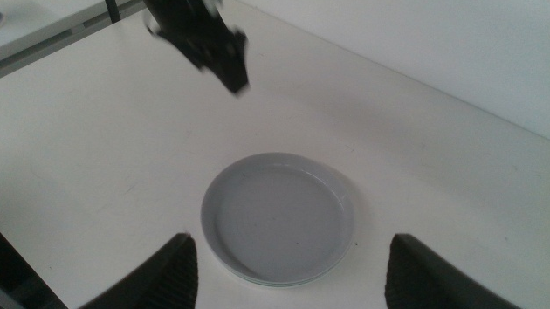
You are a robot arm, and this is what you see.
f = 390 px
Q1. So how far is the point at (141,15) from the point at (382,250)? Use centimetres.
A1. 65.9 centimetres

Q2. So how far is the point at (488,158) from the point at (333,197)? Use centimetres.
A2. 23.9 centimetres

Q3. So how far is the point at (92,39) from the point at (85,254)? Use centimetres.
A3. 46.2 centimetres

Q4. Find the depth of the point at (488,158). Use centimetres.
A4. 56.8 centimetres

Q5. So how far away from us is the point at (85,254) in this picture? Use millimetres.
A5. 451 millimetres

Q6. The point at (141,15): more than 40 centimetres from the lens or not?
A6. Yes

